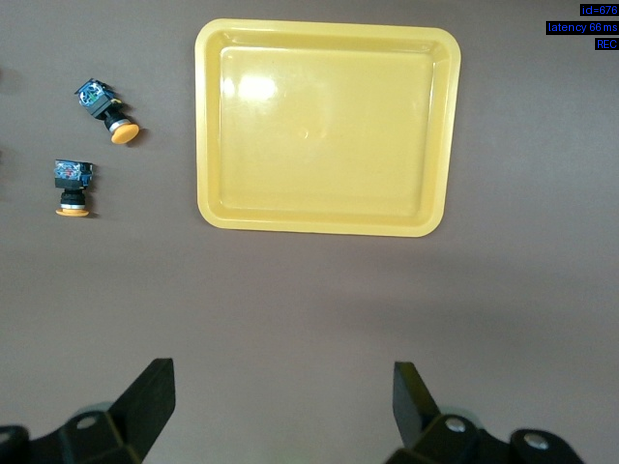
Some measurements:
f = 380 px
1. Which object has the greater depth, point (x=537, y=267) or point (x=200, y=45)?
point (x=537, y=267)
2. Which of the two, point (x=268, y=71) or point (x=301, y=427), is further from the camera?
point (x=301, y=427)
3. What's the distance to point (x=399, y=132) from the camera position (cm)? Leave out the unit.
51.3
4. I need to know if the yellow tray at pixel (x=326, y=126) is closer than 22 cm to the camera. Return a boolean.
False
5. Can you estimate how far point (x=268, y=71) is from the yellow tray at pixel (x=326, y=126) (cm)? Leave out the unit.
10.6
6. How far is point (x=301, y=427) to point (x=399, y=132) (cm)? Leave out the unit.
48.9
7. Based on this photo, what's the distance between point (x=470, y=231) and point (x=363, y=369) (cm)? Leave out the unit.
26.7
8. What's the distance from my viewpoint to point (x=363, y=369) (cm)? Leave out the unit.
58.7
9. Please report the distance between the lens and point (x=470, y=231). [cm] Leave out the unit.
53.9
